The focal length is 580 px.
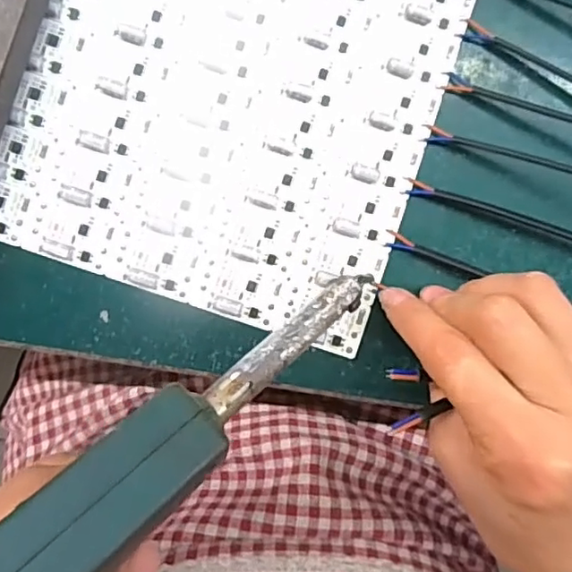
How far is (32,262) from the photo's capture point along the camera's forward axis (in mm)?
254

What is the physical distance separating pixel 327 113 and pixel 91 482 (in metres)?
0.178

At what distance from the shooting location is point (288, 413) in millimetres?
341

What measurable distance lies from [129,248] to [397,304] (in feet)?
0.396

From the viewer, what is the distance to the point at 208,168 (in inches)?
10.03

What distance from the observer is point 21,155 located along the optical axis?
246mm

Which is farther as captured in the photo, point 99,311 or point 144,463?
point 99,311

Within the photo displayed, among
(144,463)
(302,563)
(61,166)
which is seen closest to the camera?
(144,463)

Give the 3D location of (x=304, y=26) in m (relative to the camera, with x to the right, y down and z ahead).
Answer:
(0.009, -0.118, 0.250)

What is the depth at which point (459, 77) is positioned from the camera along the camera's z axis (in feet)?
0.856

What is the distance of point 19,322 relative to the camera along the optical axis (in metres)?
0.260

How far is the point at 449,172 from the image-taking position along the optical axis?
0.872 feet

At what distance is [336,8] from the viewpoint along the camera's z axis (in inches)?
9.86

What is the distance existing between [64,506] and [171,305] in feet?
0.380

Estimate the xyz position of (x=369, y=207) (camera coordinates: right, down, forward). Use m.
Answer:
(0.038, -0.037, 0.264)

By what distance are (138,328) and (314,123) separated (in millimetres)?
123

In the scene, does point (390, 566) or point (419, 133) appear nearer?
point (419, 133)

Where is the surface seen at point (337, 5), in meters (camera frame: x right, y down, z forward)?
(0.023, -0.128, 0.250)

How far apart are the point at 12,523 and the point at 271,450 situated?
18.5 centimetres

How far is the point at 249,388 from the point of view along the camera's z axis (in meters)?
0.200

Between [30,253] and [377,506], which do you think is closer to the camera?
[30,253]

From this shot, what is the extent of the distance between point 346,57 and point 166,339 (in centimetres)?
15.3

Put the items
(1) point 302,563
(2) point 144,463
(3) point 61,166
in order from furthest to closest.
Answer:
1. (1) point 302,563
2. (3) point 61,166
3. (2) point 144,463
